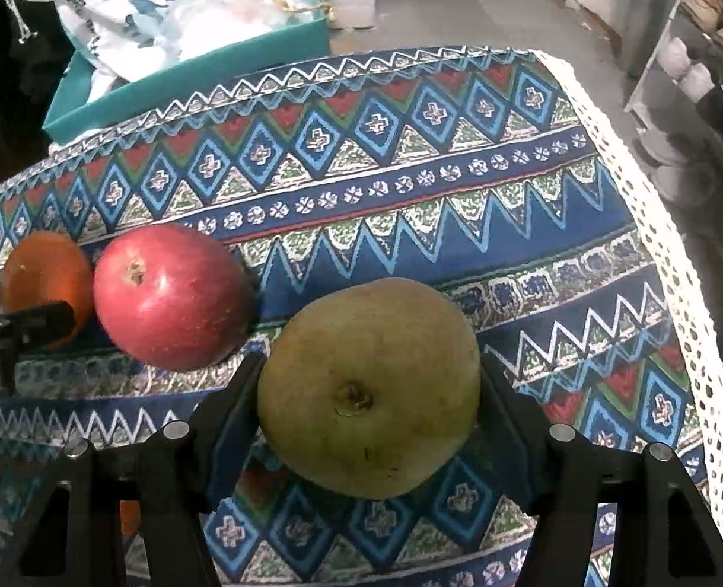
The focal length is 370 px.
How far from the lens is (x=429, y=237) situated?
186 millimetres

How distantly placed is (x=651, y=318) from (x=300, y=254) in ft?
0.615

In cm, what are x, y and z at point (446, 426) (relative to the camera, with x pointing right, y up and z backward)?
(2.0, -3.2, -8.1)

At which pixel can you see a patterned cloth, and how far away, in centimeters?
[443,216], 18.9 centimeters

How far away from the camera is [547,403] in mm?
147

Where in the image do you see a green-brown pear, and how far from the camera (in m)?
(369, 388), 0.077 m

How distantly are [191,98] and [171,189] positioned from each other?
0.069 metres

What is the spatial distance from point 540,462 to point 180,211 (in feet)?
0.716

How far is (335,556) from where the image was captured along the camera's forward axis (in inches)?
5.19

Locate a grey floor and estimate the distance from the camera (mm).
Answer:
(473, 14), 913 mm

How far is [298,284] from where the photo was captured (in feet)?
0.606

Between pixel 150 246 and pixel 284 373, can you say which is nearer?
pixel 284 373

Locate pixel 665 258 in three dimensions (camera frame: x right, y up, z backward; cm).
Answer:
(16.3, 1.5, -14.6)

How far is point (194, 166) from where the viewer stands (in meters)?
0.205

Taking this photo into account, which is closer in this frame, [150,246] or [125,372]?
[150,246]

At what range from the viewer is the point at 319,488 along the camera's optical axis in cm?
14.7

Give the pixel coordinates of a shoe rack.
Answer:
(722,32)

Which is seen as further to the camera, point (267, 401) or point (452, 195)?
point (452, 195)

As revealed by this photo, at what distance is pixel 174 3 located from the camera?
271mm

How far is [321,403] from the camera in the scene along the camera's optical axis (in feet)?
0.257

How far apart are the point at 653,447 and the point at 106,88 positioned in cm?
56.5
